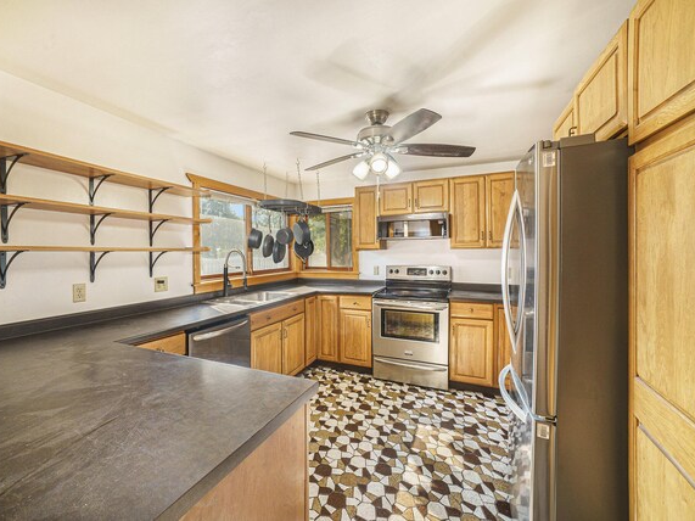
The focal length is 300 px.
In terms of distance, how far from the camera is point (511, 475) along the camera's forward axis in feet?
5.26

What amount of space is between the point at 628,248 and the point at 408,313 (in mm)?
2157

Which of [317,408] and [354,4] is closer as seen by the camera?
[354,4]

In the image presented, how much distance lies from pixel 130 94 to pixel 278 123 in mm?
938

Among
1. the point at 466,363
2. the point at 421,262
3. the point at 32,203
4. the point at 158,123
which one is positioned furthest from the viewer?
the point at 421,262

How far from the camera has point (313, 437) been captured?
2.17 meters

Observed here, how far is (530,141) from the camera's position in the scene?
112 inches

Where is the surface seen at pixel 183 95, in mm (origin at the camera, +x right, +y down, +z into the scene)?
(-1035, -1031, 1850)

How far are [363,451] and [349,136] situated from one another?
237cm

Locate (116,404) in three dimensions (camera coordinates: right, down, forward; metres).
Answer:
(-0.70, 0.44, 0.88)

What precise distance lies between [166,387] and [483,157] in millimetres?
3438

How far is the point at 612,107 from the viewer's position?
1.20 m

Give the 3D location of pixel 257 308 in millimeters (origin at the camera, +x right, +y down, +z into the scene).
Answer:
(-781, 414, 2558)

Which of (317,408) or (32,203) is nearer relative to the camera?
(32,203)

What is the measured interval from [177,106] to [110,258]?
1.16 m

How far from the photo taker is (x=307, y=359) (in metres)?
3.39

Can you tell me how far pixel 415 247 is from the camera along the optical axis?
3.75 metres

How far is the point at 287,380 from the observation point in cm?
109

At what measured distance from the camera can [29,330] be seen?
5.37ft

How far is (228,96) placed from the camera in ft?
6.16

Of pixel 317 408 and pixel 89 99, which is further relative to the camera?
pixel 317 408

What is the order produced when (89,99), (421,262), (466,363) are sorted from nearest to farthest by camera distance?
(89,99) → (466,363) → (421,262)

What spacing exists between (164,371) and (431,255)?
3.12 meters
